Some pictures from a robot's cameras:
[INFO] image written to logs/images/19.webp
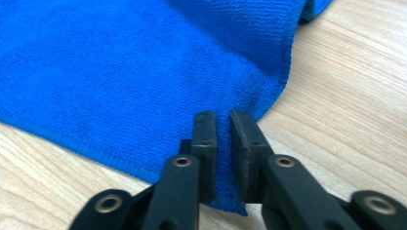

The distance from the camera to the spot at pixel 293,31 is 3.6 inches.
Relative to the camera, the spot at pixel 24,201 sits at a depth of 4.1 inches.
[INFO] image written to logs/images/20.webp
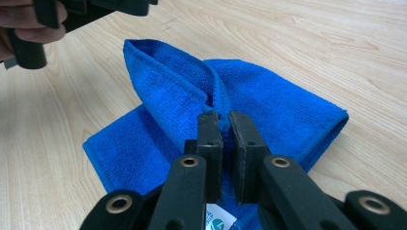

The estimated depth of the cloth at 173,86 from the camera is 4.6 inches.
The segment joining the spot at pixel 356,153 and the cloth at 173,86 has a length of 5.5 inches.
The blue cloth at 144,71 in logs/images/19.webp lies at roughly 4.9 inches from the camera.
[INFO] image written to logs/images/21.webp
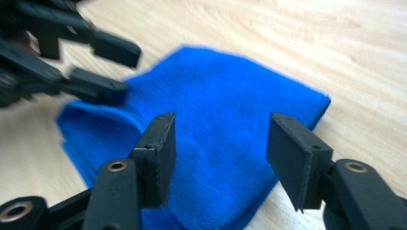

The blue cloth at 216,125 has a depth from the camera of 5.9 inches.
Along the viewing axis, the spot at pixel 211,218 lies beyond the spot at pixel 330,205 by 1.3 inches.
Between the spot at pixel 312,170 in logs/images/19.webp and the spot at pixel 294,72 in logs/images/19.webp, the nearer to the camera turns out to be the spot at pixel 312,170 in logs/images/19.webp.
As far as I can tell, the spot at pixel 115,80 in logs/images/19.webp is 4.8 inches from the camera.
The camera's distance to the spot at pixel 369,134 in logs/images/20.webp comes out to 6.3 inches.
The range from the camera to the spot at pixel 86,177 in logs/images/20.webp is 7.1 inches.
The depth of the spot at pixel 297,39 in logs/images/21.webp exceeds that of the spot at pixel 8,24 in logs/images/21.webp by 2.7 inches.
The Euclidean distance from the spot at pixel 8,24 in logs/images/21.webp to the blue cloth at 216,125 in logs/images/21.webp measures 6.5 inches.
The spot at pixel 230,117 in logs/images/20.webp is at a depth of 3.9 inches.
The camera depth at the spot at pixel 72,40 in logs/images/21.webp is 6.8 inches.
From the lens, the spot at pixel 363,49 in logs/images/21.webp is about 7.7 inches away.
